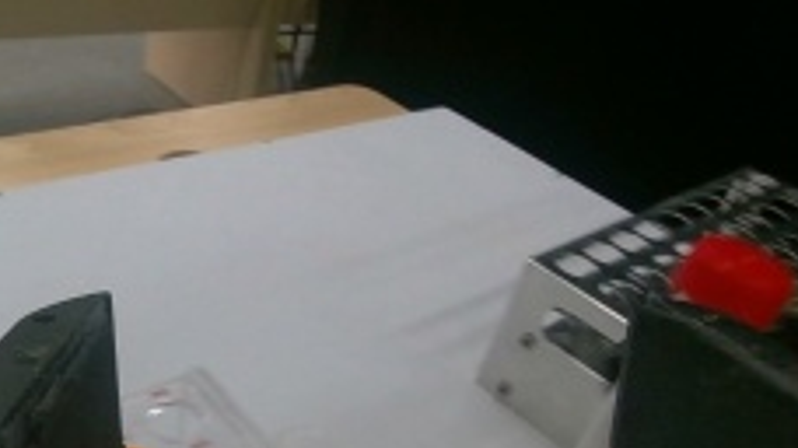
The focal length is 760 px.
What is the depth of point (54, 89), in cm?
215.9
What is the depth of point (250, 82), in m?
1.93
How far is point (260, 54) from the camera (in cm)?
188.2
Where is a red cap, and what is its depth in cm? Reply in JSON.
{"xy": [729, 274], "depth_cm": 15.6}
